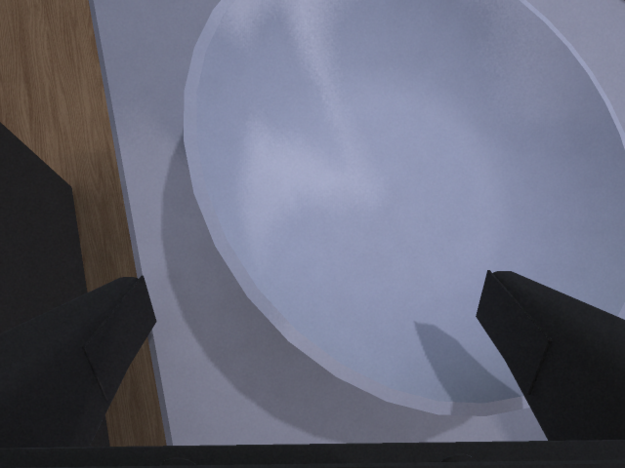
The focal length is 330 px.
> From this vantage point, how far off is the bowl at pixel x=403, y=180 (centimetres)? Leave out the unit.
13.7
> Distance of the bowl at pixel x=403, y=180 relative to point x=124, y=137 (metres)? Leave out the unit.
0.105
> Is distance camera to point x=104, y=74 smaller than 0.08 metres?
No.
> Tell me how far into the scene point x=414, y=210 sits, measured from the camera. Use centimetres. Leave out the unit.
13.5
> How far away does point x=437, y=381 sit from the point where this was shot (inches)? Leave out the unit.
3.5
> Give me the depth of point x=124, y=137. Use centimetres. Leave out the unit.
11.5
